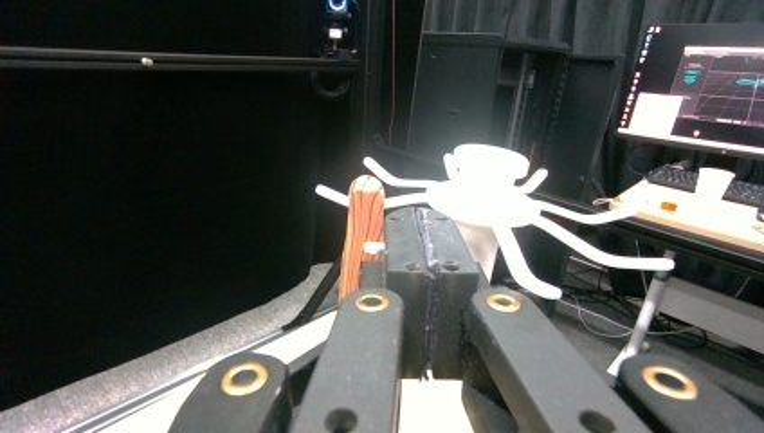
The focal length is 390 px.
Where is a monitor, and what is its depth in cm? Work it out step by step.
Pixel: (692, 101)
Edge pixels: (691, 24), (691, 148)
Size in the image = 148 - 24 = 124 px
True size: about 37.4 cm
Distance from the camera = focal length * true size / size in the image = 390 * 37.4 / 124 = 117.6 cm
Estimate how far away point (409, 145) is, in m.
1.706
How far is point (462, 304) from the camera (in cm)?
8.0
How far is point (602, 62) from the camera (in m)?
1.381
